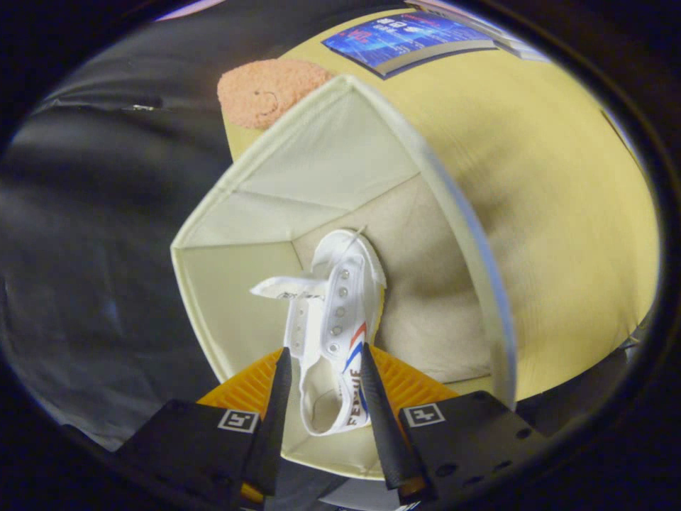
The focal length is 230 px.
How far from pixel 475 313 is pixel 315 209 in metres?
0.194

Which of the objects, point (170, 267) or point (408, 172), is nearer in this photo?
point (408, 172)

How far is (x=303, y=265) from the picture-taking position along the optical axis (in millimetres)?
289

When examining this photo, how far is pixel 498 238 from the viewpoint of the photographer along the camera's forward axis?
0.634 feet

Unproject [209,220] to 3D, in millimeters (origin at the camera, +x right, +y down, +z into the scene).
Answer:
(-89, -29, 140)

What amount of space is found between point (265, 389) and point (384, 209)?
20.7 cm

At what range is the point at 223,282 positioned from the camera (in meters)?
0.183

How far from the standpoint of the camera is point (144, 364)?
9.32 inches

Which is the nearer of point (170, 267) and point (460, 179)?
point (460, 179)

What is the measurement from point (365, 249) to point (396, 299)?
0.075 m

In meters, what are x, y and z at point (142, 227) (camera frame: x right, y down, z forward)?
(-0.356, -0.064, 0.304)

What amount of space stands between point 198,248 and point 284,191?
0.095 metres

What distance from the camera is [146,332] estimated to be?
26.3cm

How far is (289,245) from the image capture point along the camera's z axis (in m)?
0.282

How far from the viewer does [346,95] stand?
76 millimetres

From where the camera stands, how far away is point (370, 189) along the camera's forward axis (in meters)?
0.203

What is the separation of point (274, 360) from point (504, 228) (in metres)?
0.237

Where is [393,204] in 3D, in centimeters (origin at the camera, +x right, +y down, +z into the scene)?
(5.4, -6.0, 22.5)

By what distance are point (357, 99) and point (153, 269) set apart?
42.0 centimetres

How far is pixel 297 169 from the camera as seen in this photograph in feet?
0.414

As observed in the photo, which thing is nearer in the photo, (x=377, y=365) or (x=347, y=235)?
(x=377, y=365)

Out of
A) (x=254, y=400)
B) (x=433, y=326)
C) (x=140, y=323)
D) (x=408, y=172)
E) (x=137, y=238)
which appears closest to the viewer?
(x=254, y=400)

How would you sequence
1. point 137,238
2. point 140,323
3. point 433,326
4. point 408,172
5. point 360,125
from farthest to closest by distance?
1. point 137,238
2. point 140,323
3. point 433,326
4. point 408,172
5. point 360,125
